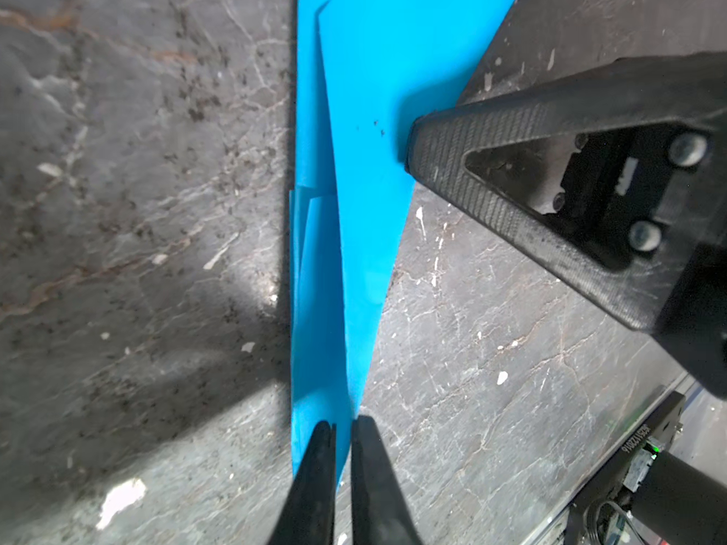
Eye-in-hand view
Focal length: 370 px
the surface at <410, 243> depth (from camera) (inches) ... 4.9
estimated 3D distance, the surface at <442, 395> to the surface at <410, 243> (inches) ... 2.8
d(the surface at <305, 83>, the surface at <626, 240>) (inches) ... 3.7
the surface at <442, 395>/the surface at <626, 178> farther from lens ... surface at <442, 395>
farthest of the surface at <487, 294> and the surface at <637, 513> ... surface at <637, 513>
